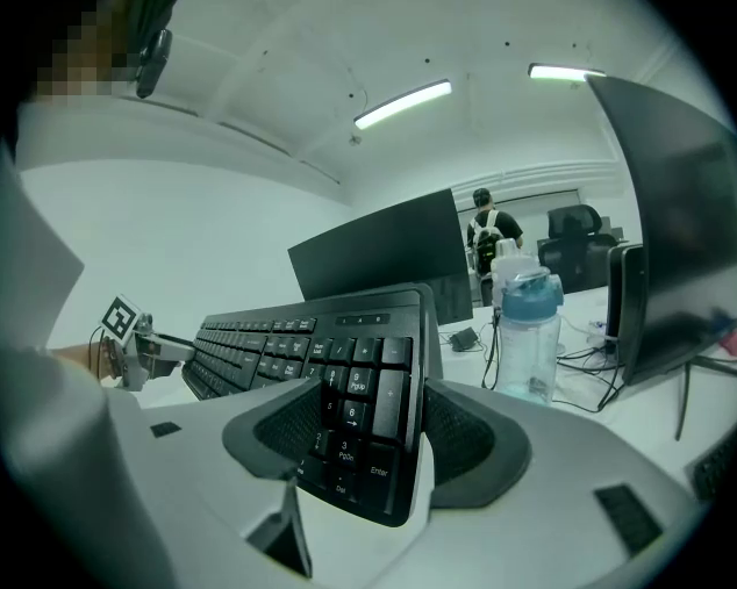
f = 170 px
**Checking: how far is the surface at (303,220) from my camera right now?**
2211 millimeters.

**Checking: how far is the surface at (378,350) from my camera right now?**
100 millimeters.

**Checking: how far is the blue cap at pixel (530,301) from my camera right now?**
150 millimeters.

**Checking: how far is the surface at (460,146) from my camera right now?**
2111 millimeters.

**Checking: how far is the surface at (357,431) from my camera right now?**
80 millimeters.

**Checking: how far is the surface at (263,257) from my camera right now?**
1651 millimeters.

